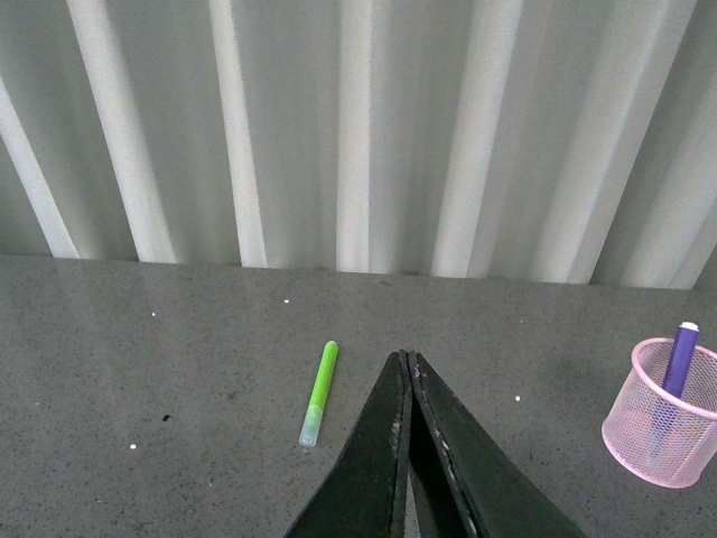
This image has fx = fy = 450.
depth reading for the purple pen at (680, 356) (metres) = 0.393
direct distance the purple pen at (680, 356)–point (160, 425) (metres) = 0.480
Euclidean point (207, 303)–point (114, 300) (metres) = 0.124
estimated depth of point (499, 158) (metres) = 0.569
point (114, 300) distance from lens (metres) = 0.594
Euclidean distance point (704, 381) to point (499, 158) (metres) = 0.326
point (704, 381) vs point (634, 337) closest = point (704, 381)
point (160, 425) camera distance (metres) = 0.422
